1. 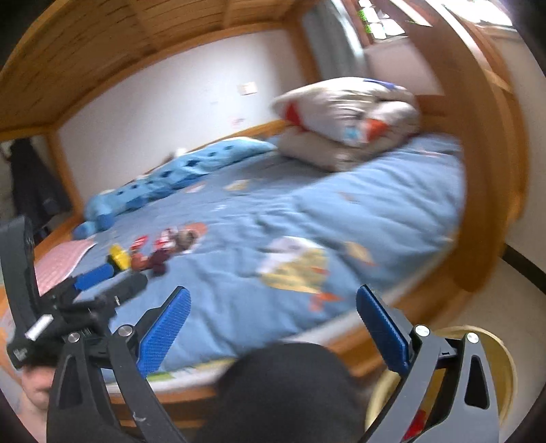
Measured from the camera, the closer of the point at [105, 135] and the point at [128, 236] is the point at [128, 236].
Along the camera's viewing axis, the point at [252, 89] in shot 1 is one hundred twenty-five centimetres out.
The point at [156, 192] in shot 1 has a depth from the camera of one hundred fifteen centimetres.
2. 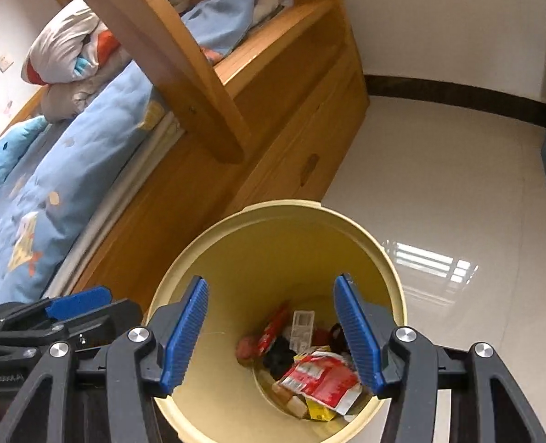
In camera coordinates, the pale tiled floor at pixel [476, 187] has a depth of fifty-two centimetres.
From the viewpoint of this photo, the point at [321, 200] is sixty-six centimetres away.
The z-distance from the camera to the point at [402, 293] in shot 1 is twenty-six centimetres.
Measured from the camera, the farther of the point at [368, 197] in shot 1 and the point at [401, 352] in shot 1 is the point at [368, 197] in shot 1.
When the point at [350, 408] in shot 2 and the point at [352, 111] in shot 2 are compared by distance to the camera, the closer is the point at [350, 408] in shot 2.
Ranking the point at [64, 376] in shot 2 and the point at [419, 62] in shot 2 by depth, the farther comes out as the point at [419, 62] in shot 2.
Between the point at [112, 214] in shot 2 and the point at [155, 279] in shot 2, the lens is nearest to the point at [112, 214] in shot 2.
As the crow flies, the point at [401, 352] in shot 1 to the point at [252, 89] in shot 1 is one hundred sixty centimetres.
